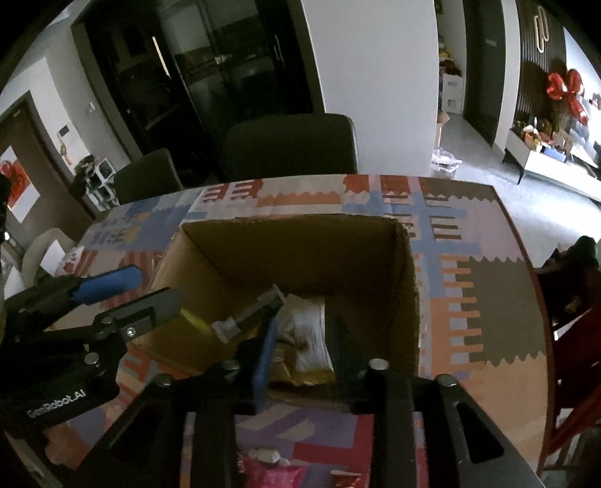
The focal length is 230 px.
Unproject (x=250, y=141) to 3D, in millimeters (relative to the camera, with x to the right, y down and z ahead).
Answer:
(-144, -316, 557)

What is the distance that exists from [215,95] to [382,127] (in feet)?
3.326

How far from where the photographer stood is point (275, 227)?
0.215 m

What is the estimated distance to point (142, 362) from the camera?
304mm

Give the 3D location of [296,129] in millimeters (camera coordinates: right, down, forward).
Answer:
(-19, -316, 506)

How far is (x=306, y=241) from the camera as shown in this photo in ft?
0.732

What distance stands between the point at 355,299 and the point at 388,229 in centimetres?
13.3

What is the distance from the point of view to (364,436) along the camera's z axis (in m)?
0.203

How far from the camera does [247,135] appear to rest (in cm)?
55.2

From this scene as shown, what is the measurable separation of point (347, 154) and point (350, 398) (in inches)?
20.65

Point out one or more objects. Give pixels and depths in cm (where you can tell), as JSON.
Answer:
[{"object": "silver-white packet", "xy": [308, 330]}, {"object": "grey wrapped bar", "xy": [244, 315], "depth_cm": 29.1}, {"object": "counter", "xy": [470, 300], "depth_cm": 26.8}]

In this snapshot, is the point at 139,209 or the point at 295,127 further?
the point at 139,209

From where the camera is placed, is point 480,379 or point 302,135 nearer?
point 480,379

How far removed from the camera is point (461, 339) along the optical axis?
0.793 ft

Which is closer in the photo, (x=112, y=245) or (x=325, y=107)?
(x=112, y=245)

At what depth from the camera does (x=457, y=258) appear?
1.025ft

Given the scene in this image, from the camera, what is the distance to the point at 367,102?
94.5cm

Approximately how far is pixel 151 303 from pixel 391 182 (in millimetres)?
470
